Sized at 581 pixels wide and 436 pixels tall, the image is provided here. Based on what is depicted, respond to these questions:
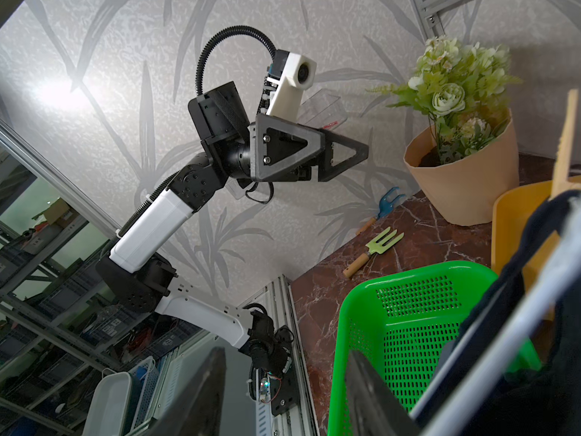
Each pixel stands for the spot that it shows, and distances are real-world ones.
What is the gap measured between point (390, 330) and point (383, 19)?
70.5 centimetres

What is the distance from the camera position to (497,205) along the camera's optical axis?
0.50m

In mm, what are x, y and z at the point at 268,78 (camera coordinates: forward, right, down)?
(307, -28, -160)

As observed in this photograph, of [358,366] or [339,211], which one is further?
[339,211]

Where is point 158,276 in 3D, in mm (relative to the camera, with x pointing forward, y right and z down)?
(455, -242, 100)

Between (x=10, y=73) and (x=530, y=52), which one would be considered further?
(x=10, y=73)

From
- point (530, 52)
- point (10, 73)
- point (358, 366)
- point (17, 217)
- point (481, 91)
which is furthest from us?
point (17, 217)

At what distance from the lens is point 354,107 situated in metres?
0.72

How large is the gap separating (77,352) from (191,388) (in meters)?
3.12

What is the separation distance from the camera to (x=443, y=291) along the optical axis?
0.46m

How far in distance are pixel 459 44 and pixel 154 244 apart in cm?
64.8

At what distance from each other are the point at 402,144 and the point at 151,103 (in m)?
0.73

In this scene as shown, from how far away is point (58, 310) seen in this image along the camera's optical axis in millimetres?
2095

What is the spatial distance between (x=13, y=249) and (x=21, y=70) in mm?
1966

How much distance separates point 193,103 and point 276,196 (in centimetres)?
47.3

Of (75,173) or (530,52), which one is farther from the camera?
(75,173)

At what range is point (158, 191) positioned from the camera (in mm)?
387

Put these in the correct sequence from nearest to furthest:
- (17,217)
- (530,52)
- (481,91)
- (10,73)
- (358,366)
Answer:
(358,366), (481,91), (530,52), (10,73), (17,217)

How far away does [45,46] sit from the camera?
57.0 cm

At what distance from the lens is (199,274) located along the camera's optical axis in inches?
33.95

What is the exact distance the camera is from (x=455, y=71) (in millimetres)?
479

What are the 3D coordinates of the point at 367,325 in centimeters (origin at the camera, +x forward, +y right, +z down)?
(51.4, 15.5, 20.3)

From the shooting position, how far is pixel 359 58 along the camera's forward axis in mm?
678
